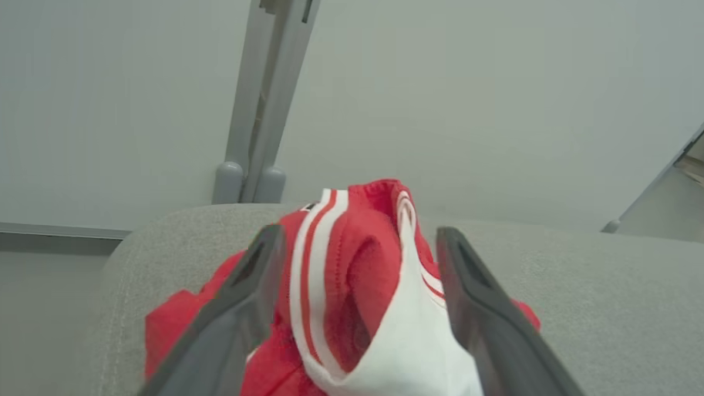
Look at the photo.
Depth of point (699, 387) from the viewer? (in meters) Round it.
The camera is 0.29 meters from point (699, 387).
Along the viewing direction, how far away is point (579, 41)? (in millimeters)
Around 655 millimeters.
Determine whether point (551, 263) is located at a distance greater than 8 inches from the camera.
yes
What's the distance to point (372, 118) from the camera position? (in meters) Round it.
Depth: 0.63 meters.
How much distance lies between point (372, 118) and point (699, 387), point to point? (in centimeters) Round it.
roughly 51 centimeters
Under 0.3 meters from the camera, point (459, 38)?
no
